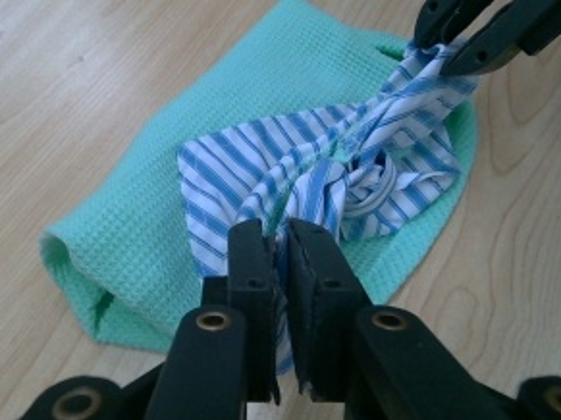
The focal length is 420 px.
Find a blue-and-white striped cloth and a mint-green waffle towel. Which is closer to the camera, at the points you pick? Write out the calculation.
Blue-and-white striped cloth: at (359, 178), depth: about 14.8 cm
Mint-green waffle towel: at (307, 62), depth: about 18.8 cm
Comparison: 14.8 < 18.8
Answer: blue-and-white striped cloth
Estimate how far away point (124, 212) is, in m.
0.15
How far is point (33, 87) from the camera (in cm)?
22.2
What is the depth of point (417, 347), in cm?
6.2
